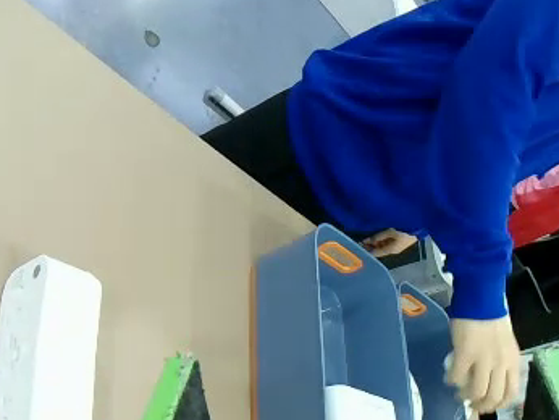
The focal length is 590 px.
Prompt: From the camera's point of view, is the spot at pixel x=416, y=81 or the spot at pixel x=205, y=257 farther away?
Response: the spot at pixel x=416, y=81

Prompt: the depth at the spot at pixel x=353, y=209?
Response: roughly 88.1 centimetres

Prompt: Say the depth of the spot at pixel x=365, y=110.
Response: roughly 78.6 centimetres

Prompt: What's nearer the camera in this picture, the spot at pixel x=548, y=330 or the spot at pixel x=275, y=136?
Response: the spot at pixel x=275, y=136

